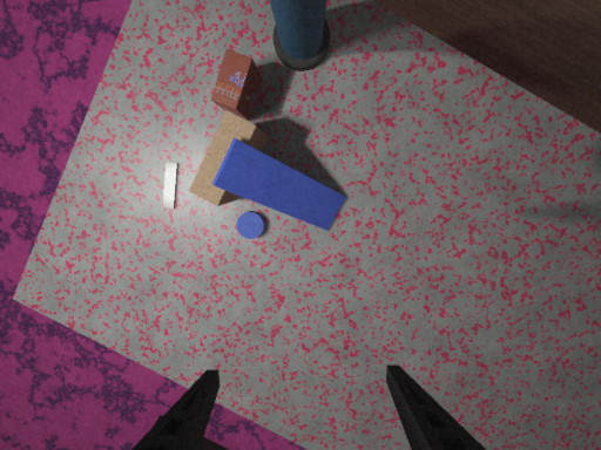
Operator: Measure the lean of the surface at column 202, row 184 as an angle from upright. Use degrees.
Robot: 90
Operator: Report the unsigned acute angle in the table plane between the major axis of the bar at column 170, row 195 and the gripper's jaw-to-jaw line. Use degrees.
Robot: 81
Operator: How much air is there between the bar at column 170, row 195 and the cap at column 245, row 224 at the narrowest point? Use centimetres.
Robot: 12
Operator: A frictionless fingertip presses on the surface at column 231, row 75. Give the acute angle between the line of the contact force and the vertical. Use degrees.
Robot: 0
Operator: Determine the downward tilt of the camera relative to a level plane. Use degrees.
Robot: 81
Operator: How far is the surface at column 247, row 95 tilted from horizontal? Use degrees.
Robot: 89
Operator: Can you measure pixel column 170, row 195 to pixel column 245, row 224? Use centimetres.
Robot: 14
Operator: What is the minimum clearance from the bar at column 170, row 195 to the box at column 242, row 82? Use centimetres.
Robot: 12
